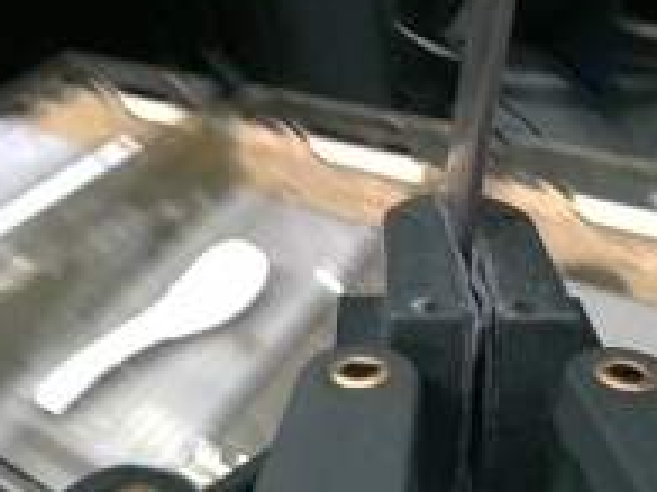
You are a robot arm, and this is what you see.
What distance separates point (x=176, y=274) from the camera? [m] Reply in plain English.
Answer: Point (x=176, y=274) lies at roughly 0.452 meters from the camera.
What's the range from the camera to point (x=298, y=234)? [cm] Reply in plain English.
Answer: The distance from the camera to point (x=298, y=234) is 46.3 centimeters.
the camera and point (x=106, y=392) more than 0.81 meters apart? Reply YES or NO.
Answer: NO
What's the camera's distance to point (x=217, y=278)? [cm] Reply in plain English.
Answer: The estimated depth of point (x=217, y=278) from the camera is 42.1 centimeters.
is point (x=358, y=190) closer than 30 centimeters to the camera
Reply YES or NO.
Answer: NO
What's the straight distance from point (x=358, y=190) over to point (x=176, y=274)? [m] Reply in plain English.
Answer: Measured point to point, point (x=358, y=190) and point (x=176, y=274) are 0.123 meters apart.
